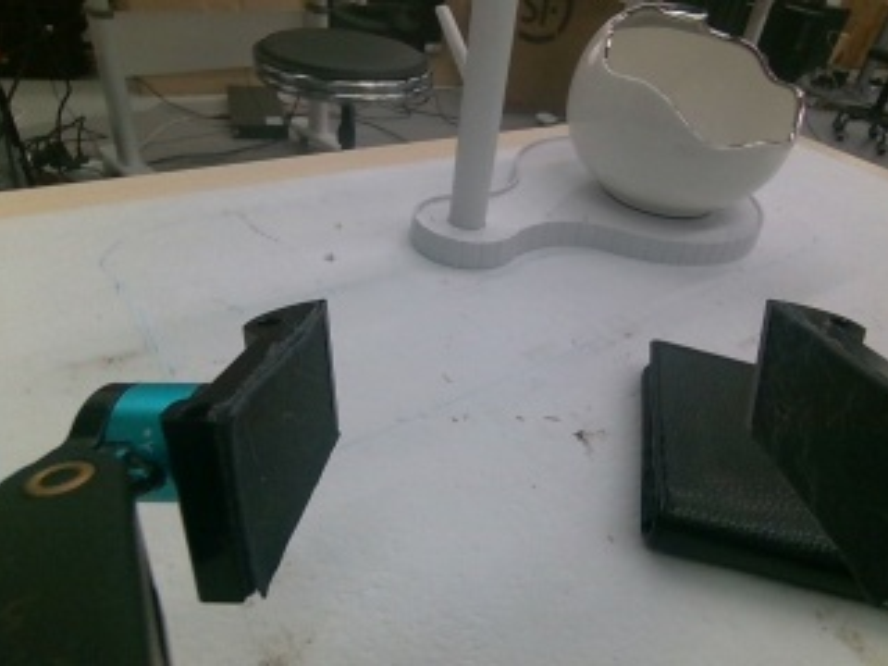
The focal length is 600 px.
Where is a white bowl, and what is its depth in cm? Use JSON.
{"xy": [653, 117], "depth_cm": 31.3}
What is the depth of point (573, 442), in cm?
22.5
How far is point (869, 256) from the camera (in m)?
0.403
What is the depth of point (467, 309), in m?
0.284
